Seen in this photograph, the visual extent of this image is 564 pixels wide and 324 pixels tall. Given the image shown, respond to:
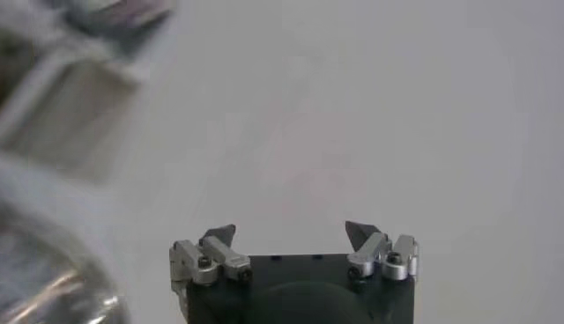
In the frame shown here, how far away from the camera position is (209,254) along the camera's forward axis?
16.8 cm

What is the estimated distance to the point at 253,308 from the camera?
0.415 feet

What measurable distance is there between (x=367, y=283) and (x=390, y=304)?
0.65 inches

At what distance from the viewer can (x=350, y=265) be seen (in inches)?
6.11

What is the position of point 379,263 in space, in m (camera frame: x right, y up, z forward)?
(0.054, -0.054, 0.163)

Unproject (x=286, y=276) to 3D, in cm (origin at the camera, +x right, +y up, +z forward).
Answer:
(0.1, -5.8, 15.5)

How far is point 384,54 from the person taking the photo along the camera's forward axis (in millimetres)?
459

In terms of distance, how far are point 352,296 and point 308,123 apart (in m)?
0.363

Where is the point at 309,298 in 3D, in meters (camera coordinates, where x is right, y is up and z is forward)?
(0.012, -0.060, 0.131)

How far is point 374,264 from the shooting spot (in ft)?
0.521

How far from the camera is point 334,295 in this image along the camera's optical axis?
133 mm

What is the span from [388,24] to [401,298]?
461 millimetres

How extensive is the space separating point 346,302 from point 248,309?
4.3cm

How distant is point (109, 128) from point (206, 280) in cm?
74.3

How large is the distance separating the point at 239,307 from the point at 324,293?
0.039 metres

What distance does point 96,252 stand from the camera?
1.971ft

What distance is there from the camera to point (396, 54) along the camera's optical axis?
45.2 centimetres

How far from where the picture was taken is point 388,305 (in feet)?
0.432
